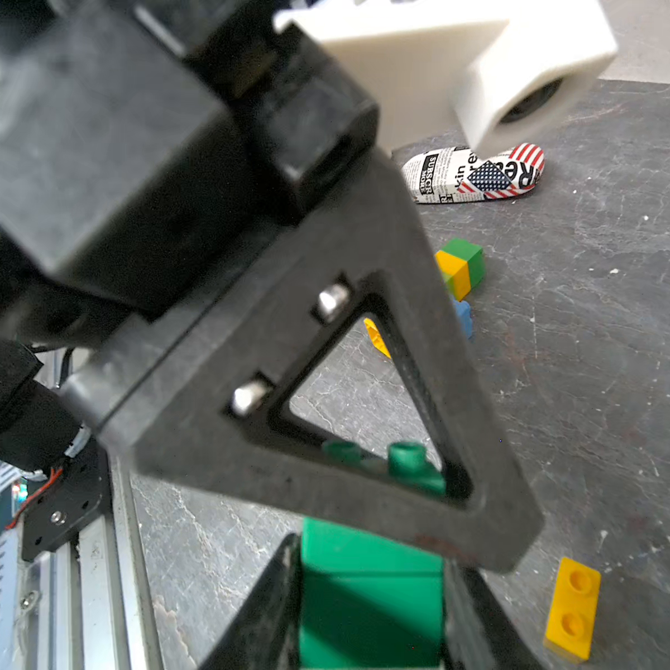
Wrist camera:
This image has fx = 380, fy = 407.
[request] how far ahead of the gripper tips is the printed pouch at (478, 173) along its axis
[reply] 358 mm
[request] Robot, is the green brick at (369, 609) under 40 mm from your finger tips? Return a boolean.
[reply] true
[request] With respect to the gripper, is the printed pouch at (478, 173) located on the left or on the right?
[reply] right
